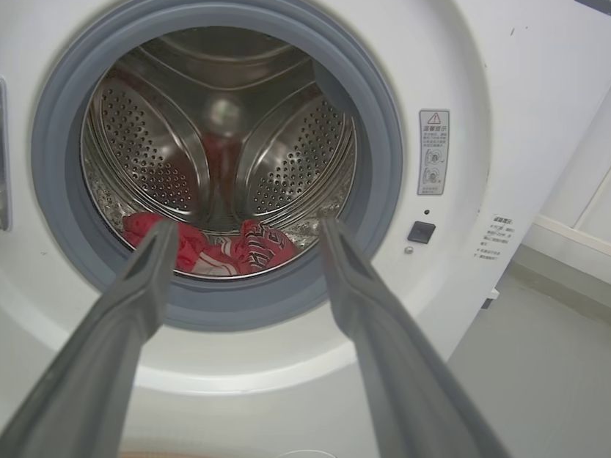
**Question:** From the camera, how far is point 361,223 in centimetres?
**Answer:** 37.9

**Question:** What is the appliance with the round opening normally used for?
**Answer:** Washing clothes

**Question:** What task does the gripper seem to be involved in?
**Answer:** It seems to be loading laundry into a washing machine or taking it out.

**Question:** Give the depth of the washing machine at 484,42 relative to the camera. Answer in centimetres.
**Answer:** 29.1

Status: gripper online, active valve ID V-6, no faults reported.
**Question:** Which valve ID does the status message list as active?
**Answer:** The active valve ID is V-6.

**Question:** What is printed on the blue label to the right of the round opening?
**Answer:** The label isn't blue; it's grey, with a red warning triangle, text and small pictures.

